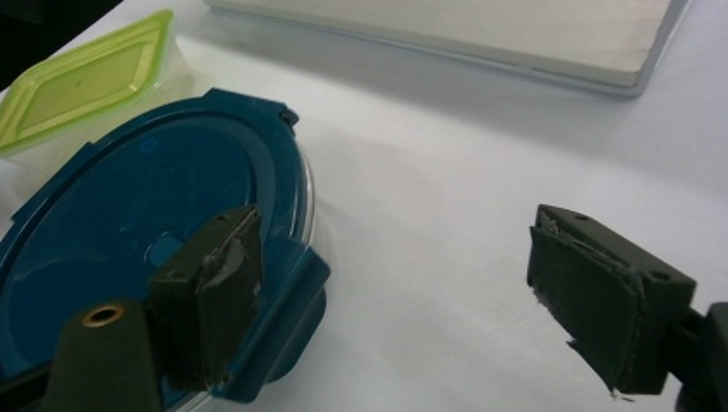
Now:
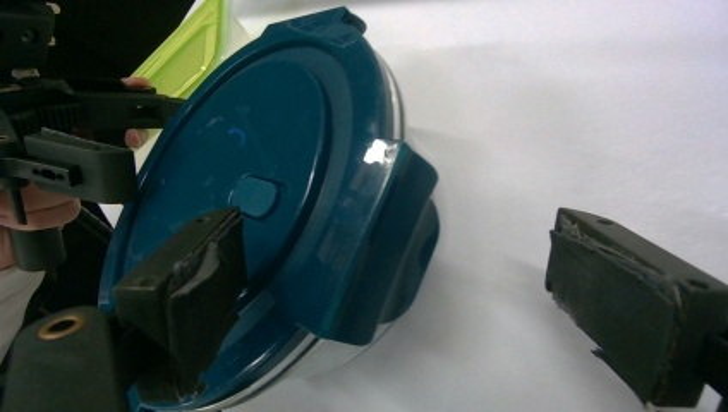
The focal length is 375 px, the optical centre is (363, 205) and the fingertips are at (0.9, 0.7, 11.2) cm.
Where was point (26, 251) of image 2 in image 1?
out of view
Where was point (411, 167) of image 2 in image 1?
[310, 267]
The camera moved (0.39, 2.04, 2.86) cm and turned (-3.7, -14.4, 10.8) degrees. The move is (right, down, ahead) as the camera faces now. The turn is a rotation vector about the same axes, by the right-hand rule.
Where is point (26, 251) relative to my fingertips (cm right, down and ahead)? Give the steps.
Match in image 1: out of view, so can't triangulate
Depth by eye ≈ 20.3 cm
Right of the camera ≈ -18.4 cm
Down from the camera ≈ 2.5 cm
From the fingertips = (right, down, depth) − fingertips = (-18.4, 2.5, 20.3) − (0.9, 0.7, 11.2) = (-19.3, 1.8, 9.1) cm
Would closing now pinch that exact spot? no
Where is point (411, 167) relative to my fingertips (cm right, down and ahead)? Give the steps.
Match in image 1: (310, 267)
Lens distortion: small
With the camera's turn undone = (310, 267) rotated by (3.7, 14.4, -10.8) degrees = (414, 242)
Shift in y = 242 − 167 = 75 px
Pixels from centre = 242 − 205 = 37 px
Depth = (focal length × move down − pixels from centre × move ahead) ÷ shift = (375 × 2.04 − 37 × 2.86) ÷ 75 = (765 − 105.82) ÷ 75 = 659.18 ÷ 75 = 8.8 cm
Right of the camera = (x − centre x) × depth ÷ focal length = (411 − 363) × 8.8 ÷ 375 = 1.1 cm
Down from the camera = (y − centre y) × depth ÷ focal length = (167 − 205) × 8.8 ÷ 375 = -0.9 cm
From the fingertips = (right, down, depth) − fingertips = (1.1, -0.9, 8.8) − (0.9, 0.7, 11.2) = (0.2, -1.6, -2.4) cm
Would closing now pinch that exact spot? no
